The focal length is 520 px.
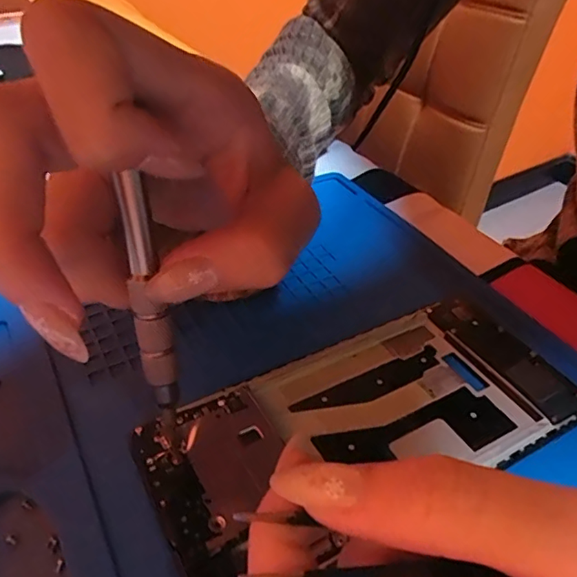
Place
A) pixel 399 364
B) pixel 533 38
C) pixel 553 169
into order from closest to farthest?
pixel 399 364, pixel 533 38, pixel 553 169

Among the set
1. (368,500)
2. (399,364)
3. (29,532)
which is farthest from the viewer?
(399,364)

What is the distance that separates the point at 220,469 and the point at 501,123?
74.4cm

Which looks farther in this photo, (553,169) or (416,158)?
(553,169)

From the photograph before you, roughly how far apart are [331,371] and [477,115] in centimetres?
67.0

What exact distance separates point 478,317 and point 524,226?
180.0 cm

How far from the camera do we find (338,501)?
97 millimetres

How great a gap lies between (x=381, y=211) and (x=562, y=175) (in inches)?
71.51

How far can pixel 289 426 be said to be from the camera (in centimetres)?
17.7

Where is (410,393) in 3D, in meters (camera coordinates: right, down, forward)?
(0.045, 0.039, 0.191)

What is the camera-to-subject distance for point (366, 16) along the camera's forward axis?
333 millimetres

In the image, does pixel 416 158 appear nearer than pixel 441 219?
No

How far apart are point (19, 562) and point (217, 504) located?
0.058 m

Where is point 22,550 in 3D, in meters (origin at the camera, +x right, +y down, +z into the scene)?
(-0.076, 0.075, 0.144)

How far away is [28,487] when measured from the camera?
0.158 metres

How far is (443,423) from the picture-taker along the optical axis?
0.181m

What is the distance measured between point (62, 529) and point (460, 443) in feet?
0.425

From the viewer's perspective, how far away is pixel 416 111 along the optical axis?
2.820 feet

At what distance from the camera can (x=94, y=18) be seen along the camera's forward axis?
0.099 meters

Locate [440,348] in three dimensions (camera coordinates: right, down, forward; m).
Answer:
(0.061, 0.024, 0.209)

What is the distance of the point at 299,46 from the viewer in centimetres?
32.5

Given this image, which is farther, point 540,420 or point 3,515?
point 540,420

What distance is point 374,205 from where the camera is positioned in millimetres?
299
